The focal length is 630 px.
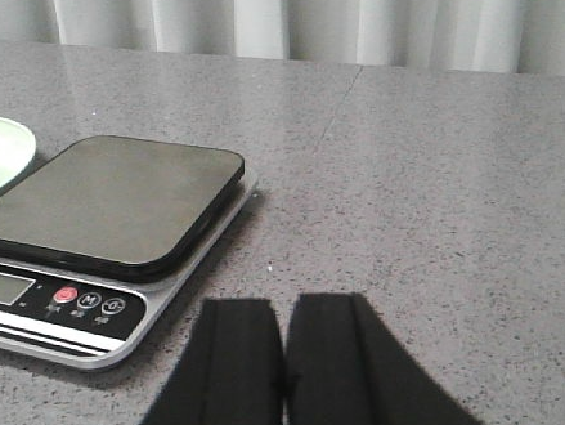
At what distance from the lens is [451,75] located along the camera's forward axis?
693 millimetres

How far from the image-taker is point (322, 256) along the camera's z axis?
0.403 m

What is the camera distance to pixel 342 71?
0.713 metres

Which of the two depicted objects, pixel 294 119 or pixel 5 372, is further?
pixel 294 119

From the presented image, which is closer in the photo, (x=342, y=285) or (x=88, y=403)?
(x=88, y=403)

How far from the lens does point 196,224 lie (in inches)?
14.74

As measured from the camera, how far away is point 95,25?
82.2cm

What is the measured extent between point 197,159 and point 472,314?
0.207 metres

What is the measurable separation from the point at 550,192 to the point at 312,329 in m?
0.410

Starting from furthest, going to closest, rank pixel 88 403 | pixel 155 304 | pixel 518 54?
pixel 518 54 → pixel 155 304 → pixel 88 403

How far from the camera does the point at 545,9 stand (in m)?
0.669

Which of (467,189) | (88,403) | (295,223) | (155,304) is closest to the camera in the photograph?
(88,403)

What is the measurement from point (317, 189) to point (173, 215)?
5.30 inches

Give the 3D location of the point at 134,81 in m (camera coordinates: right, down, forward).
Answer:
(-0.165, -0.146, 0.698)

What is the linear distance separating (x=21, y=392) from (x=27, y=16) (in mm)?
683

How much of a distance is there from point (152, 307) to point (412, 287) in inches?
5.90

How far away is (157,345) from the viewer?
337 mm

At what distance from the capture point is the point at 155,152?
1.485 feet

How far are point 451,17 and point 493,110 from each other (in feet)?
0.501

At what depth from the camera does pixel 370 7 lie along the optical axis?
0.701 metres

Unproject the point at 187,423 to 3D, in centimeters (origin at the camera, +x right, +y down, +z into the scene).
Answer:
(-1.2, 2.6, 8.1)

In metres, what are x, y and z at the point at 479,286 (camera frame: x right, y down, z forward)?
(0.114, 0.043, 0.375)

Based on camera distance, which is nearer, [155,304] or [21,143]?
[155,304]
